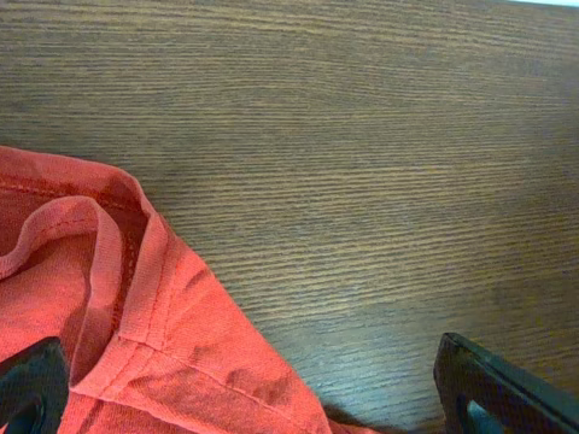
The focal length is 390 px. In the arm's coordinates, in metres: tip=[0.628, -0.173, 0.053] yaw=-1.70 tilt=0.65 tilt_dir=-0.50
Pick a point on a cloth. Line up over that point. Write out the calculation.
Cloth: at (27, 251)
Going straight down, the gripper lands at: (219, 332)
Offset right in the image ≈ -0.063 m
Offset up in the image ≈ 0.026 m
Image right, in the arm's axes = (cos(yaw), sin(yaw)) = (cos(-1.70), sin(-1.70)) = (-0.129, -0.992)
Image up, in the arm's axes = (-sin(yaw), cos(yaw)) = (0.992, -0.129)
Move = offset right · image right + offset up · image up = -0.063 · (-0.129, -0.992) + 0.026 · (0.992, -0.129) = (0.034, 0.059) m
Target = tip + move = (0.628, -0.173) + (0.034, 0.059) = (0.662, -0.114) m
Length of the move = √(0.034² + 0.059²) = 0.068 m
Lined up before moving (within 0.02 m)? 0.068 ≥ 0.02, so no
